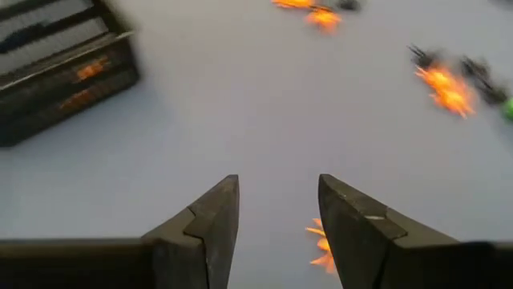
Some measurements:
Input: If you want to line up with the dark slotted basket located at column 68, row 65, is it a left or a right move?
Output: Left.
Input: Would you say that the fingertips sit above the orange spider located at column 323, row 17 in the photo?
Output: No.
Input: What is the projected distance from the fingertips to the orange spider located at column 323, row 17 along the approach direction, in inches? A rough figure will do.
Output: 8 inches.
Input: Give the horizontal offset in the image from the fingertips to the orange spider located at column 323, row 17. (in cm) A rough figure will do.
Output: 6 centimetres to the right.
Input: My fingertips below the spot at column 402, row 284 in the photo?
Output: No.
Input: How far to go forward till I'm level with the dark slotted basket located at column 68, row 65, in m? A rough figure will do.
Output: 0.10 metres.
